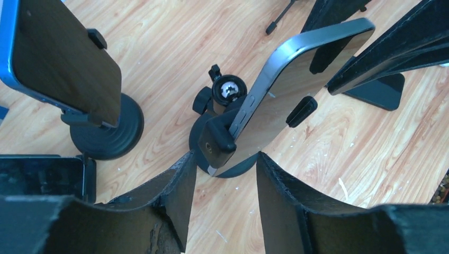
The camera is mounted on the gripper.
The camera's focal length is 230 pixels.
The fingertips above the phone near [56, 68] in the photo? No.
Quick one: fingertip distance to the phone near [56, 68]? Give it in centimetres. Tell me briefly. Approximately 12.5 centimetres.
